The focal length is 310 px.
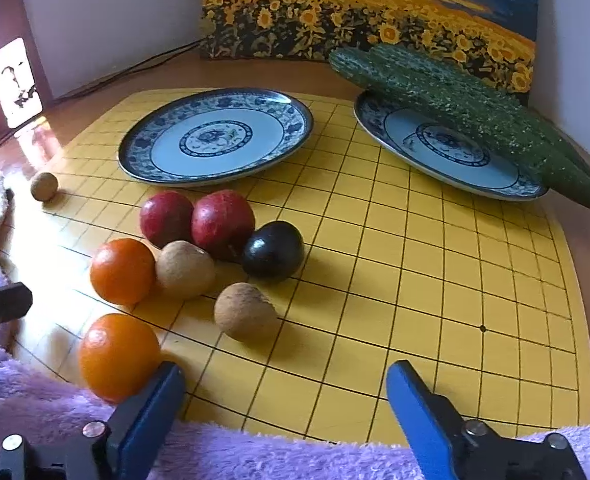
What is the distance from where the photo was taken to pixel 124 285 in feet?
0.395

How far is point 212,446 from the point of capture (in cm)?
8.4

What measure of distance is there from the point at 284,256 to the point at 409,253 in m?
0.072

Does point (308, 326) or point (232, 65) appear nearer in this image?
point (308, 326)

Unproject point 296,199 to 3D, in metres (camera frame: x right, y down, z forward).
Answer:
(0.001, -0.024, 0.185)

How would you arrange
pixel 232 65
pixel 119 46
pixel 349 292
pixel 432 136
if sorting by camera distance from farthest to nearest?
pixel 119 46
pixel 232 65
pixel 432 136
pixel 349 292

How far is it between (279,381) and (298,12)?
44.9 centimetres

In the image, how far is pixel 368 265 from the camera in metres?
0.154

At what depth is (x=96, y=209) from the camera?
18.5cm

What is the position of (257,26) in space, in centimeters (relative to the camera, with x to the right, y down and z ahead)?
(-5.0, -31.3, 37.8)

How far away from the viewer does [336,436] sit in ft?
0.328

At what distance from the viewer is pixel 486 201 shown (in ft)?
0.634

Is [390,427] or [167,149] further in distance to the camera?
[167,149]

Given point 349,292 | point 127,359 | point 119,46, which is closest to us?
point 127,359

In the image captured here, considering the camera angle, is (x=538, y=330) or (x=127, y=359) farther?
(x=538, y=330)

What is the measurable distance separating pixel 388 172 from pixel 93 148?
25.7cm

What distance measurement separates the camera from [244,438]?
8.9cm

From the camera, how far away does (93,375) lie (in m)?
0.089

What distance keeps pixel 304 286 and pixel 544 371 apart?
0.442 ft

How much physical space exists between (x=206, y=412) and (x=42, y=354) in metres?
0.097

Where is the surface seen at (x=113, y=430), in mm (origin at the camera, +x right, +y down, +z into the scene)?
(-48, 48, 61)

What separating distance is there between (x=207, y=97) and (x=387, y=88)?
16.0 cm

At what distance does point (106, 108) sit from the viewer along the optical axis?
1.052 feet
